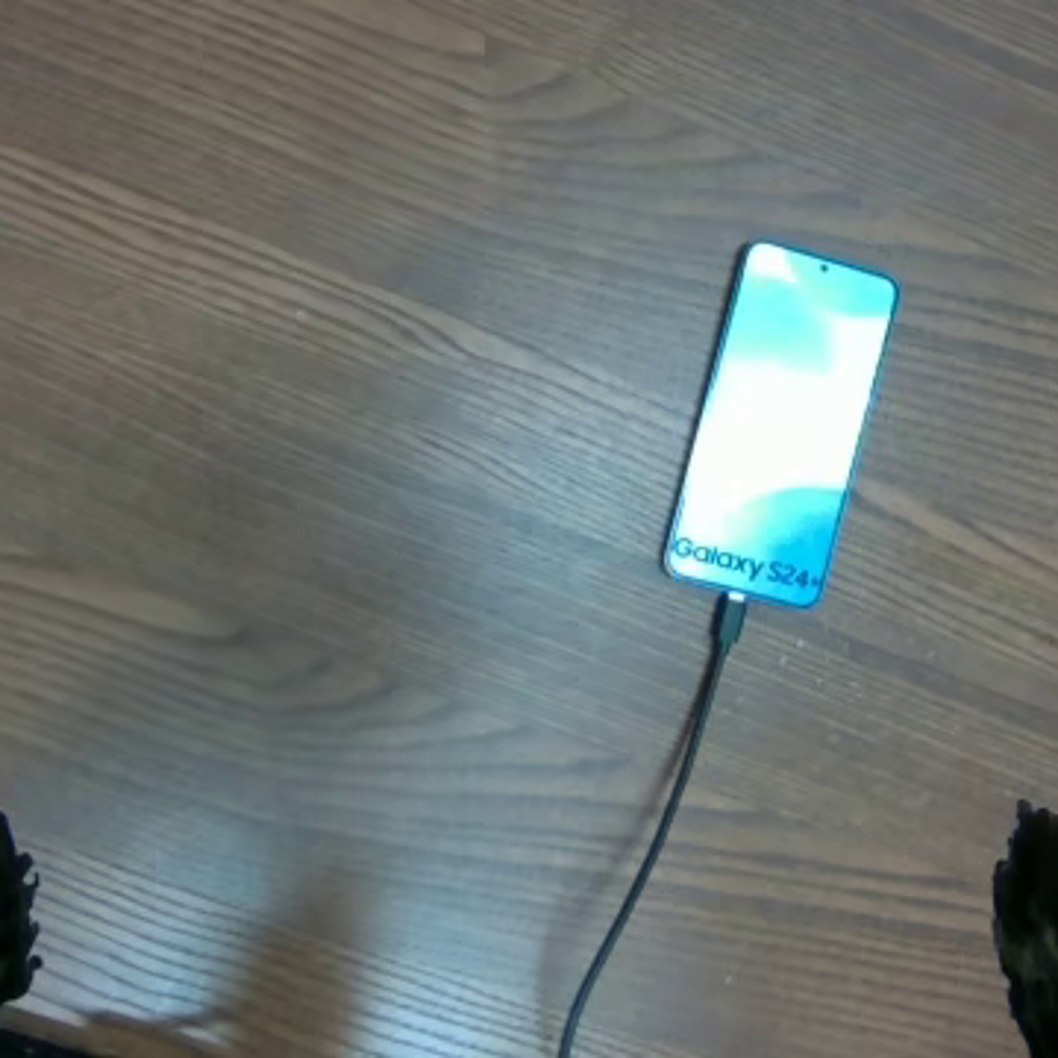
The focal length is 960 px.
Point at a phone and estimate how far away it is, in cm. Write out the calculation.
Position in the image: (815, 307)
Opposite edges: (737, 592), (824, 259)
Size in the image = sqrt((824 - 737)^2 + (592 - 259)^2) = 344 px
True size ≈ 15.5 cm
Distance from the camera = focal length * true size / size in the image = 960 * 15.5 / 344 = 43.3 cm
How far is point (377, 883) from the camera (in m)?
0.431
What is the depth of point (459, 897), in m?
0.435
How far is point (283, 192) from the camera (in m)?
0.417
